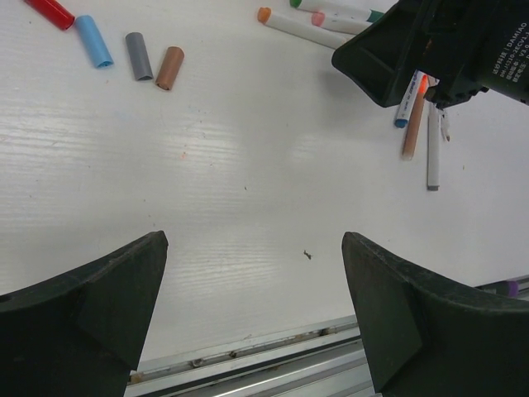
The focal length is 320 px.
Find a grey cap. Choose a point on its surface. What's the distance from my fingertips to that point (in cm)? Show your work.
Where the fingertips would meet: pixel (254, 238), depth ≈ 14.9 cm
Grey cap: pixel (136, 47), depth ≈ 22.4 cm
Forward = object depth - fingertip depth = 22.4 - 14.9 = 7.5 cm
Right of the fingertips ≈ -8.5 cm
Down from the fingertips ≈ -12.5 cm
Straight-line distance = √(forward² + right² + down²) = √(7.5² + (-8.5)² + (-12.5)²) = 16.9 cm
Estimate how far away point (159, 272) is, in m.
0.141
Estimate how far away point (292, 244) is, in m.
0.304
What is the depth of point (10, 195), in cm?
19.9
